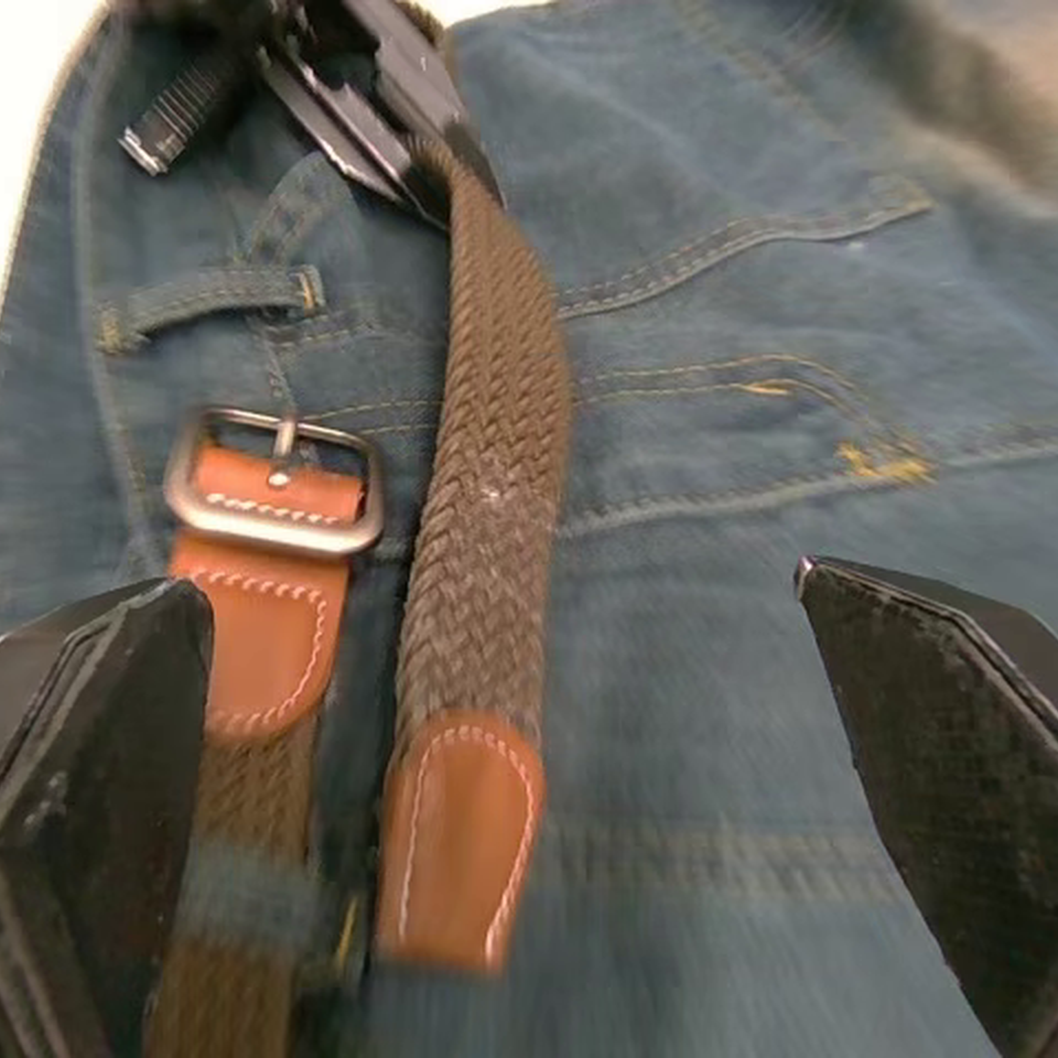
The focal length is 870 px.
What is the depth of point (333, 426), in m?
0.165
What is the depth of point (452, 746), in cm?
11.4
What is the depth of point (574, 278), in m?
0.219
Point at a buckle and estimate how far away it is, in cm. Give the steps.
Position in the image: (274, 479)
Endpoints: (168, 463), (382, 500)
Size in pixels = sqrt((382 - 168)^2 + (500 - 463)^2) = 217 px
Actual size: about 3.7 cm
Depth = focal length * actual size / size in pixels = 870 * 3.7 / 217 = 14.8 cm
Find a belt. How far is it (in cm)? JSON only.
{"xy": [481, 395], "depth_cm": 15.3}
